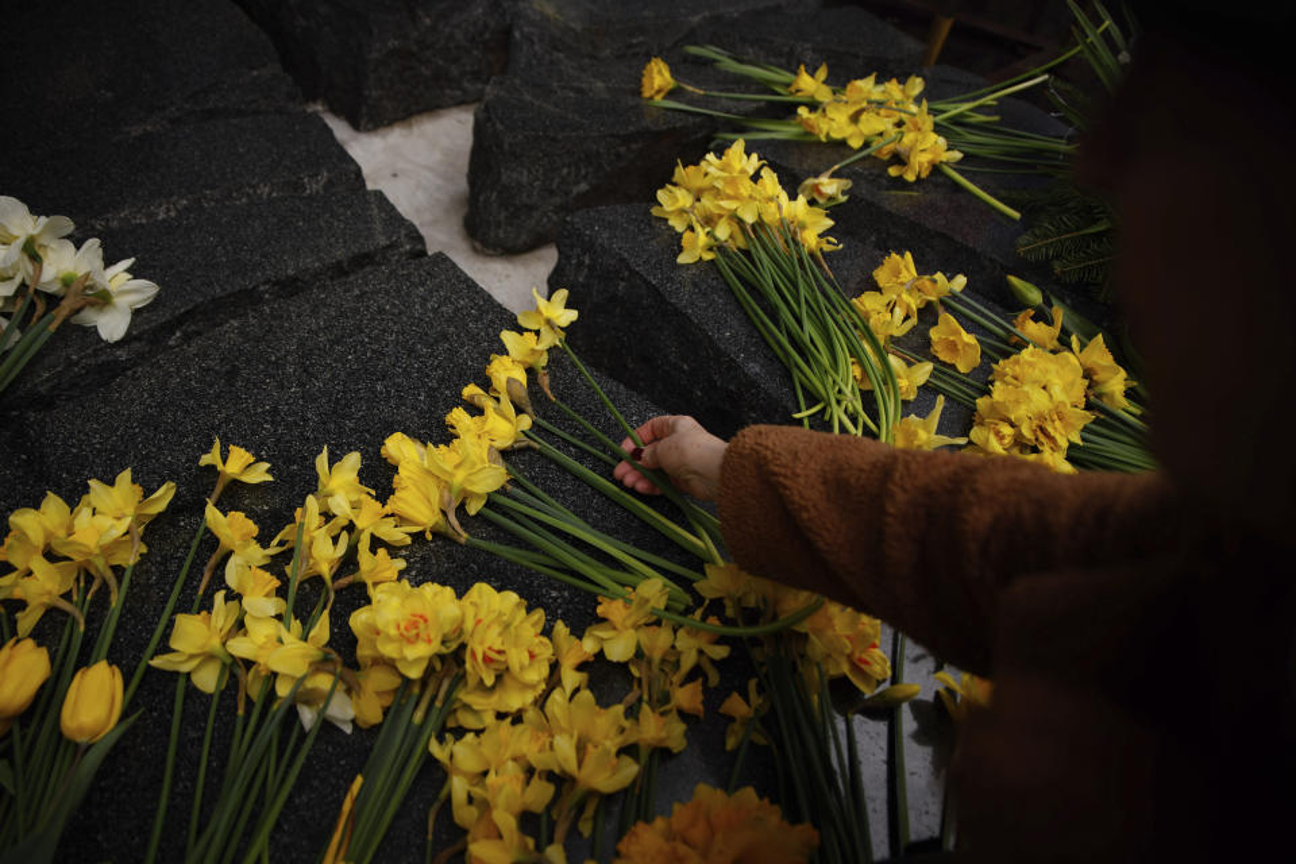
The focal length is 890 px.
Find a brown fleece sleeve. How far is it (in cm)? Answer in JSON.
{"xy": [926, 528], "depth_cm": 61.4}
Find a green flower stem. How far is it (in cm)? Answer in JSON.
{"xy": [587, 539], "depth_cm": 78.8}
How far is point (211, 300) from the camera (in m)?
0.991
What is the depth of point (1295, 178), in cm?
37.4
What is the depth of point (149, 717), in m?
0.688
